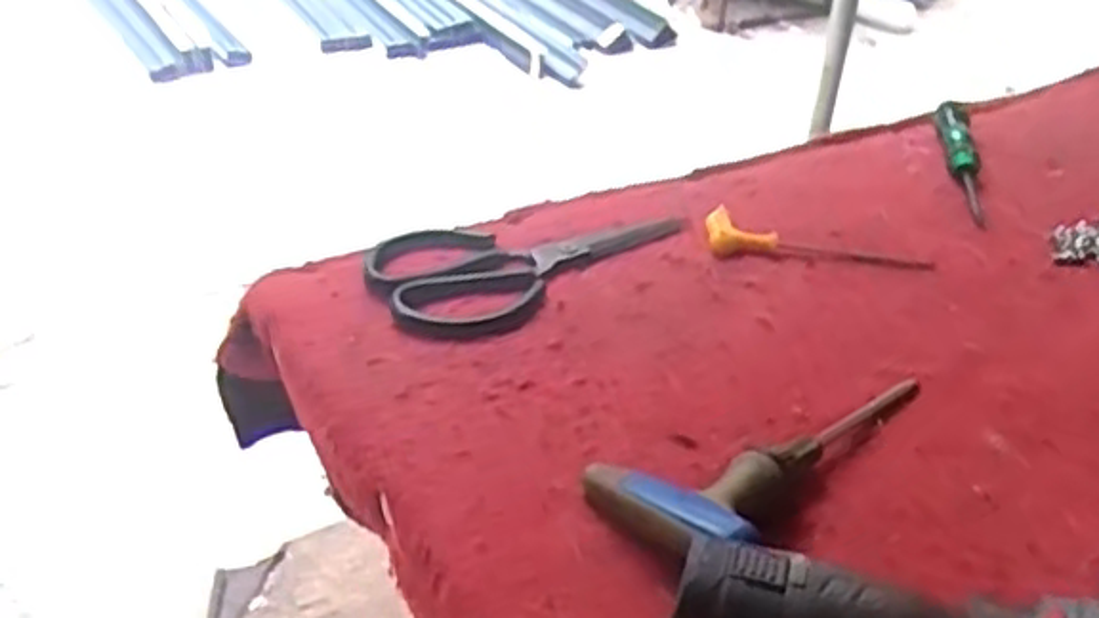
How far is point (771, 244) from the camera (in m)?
0.736
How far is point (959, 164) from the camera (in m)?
0.850
